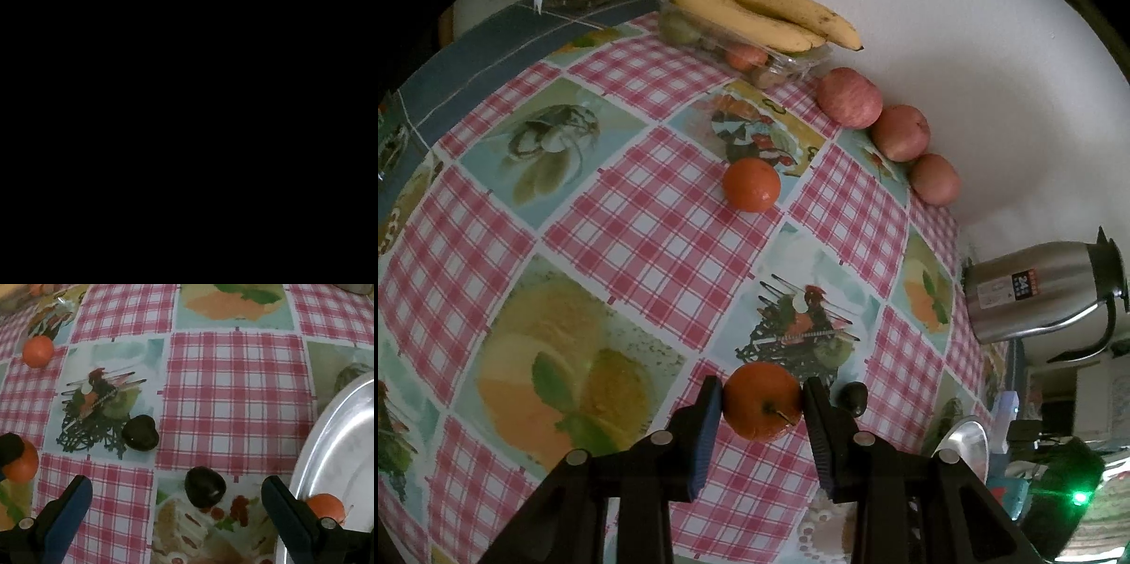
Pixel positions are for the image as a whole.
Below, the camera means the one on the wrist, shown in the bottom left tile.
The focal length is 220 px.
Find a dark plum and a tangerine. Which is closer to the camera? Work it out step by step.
Dark plum: pixel (205, 486), depth ≈ 12.9 cm
Tangerine: pixel (324, 507), depth ≈ 10.3 cm
Compare the depths: 10.3 < 12.9
Closer: tangerine
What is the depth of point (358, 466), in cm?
12.5
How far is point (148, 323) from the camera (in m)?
0.203
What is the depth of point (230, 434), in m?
0.157
